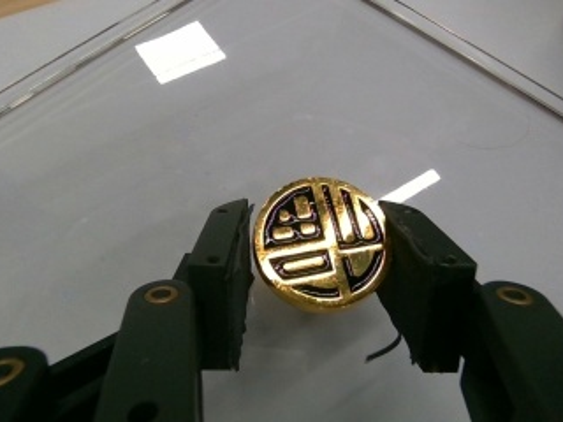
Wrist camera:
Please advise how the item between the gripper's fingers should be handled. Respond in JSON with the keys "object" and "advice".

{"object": "round gold item with a dark patterned face", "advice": "Hold it by its rim with gentle, even pressure to avoid scratching the decorated face."}

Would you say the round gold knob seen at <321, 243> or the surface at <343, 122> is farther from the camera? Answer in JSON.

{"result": "surface at <343, 122>"}

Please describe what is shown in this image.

A black two-fingered gripper has a round, gold-coloured object with a dark geometric pattern between its fingers, above a glossy light grey surface.

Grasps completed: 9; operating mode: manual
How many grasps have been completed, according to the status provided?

A total of 9 grasps have been completed.

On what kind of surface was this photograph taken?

A glossy, light grey surface

